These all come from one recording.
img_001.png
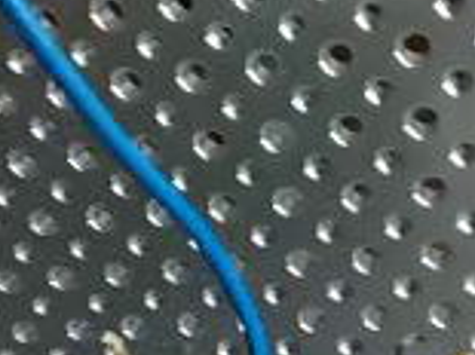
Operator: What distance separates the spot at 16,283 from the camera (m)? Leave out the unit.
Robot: 0.307
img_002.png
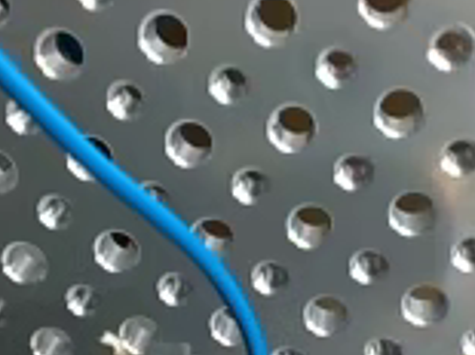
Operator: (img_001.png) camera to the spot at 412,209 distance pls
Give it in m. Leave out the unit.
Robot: 0.255
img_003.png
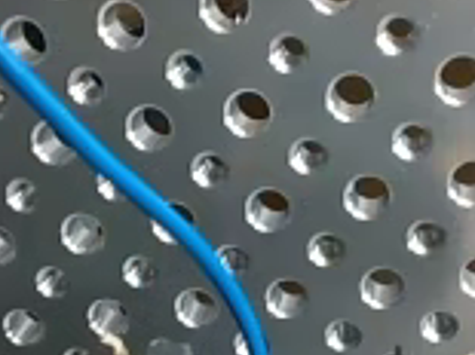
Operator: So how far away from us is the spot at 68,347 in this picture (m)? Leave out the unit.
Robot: 0.205
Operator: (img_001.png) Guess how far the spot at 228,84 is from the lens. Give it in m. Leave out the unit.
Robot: 0.255
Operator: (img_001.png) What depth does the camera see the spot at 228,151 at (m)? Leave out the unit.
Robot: 0.263
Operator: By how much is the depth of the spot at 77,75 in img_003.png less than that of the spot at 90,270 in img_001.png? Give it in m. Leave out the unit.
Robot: 0.111
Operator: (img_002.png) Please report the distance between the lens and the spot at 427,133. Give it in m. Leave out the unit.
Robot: 0.171
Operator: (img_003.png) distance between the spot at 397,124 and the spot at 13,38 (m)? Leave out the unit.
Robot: 0.076
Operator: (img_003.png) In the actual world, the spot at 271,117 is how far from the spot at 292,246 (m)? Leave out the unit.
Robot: 0.027
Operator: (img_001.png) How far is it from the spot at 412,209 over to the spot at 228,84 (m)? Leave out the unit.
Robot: 0.061
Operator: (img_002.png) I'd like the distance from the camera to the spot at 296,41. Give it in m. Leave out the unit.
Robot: 0.168
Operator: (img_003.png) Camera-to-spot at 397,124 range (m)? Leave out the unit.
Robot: 0.174
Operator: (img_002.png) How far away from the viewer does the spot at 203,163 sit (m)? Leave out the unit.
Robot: 0.179
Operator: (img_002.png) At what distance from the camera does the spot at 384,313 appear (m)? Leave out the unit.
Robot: 0.185
